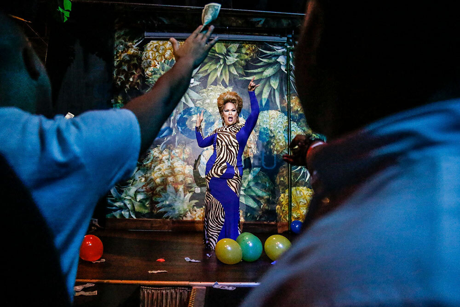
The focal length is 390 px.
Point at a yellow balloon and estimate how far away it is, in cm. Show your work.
Location: (228, 251)
Opposite edges: (217, 243), (240, 260)
Size in pixels = sqrt((240 - 217)^2 + (260 - 243)^2) = 29 px
Physical size: about 31.0 cm
Distance from the camera = focal length * physical size / size in pixels = 390 * 31.0 / 29 = 416.9 cm
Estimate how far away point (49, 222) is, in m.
1.545
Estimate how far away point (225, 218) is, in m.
4.868
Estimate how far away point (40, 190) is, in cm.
153.0
